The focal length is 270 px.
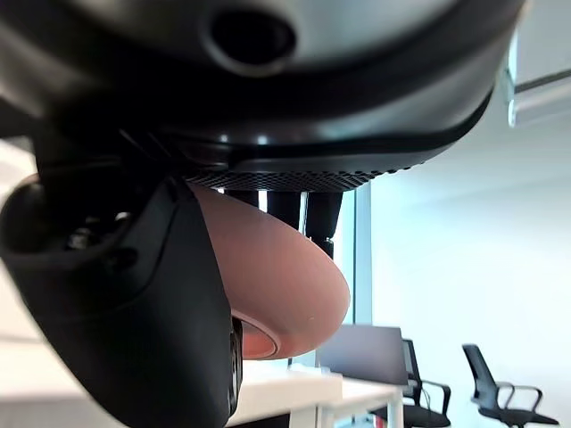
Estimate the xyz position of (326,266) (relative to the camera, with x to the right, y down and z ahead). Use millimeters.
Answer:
(15, 16, 100)

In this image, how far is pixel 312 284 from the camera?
9.8 cm

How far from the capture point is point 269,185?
8.8cm

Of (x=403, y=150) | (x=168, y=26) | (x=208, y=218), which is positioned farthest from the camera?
(x=208, y=218)

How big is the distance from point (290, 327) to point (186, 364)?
46mm

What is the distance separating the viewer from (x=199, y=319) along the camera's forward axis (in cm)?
6.2

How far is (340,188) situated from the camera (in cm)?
9.5

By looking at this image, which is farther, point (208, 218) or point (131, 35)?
point (208, 218)

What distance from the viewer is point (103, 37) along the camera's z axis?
0.039m

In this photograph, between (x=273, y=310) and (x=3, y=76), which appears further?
(x=273, y=310)

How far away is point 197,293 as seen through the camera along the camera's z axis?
0.061 metres

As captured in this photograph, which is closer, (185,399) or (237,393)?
(185,399)

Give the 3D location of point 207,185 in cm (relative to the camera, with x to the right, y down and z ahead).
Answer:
(-2.4, -1.2, 8.2)

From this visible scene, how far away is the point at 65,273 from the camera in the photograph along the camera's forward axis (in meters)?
0.044

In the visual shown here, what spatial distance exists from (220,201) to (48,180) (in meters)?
0.044

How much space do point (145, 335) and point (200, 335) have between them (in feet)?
0.043

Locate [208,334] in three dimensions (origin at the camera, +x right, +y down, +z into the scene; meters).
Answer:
(-0.018, 0.027, 0.065)

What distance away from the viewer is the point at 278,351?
0.108 m

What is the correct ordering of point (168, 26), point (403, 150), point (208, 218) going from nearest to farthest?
point (168, 26), point (403, 150), point (208, 218)

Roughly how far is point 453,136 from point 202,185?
6.7 centimetres

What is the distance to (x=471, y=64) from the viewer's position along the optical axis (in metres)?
0.046

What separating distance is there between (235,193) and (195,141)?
0.045 meters
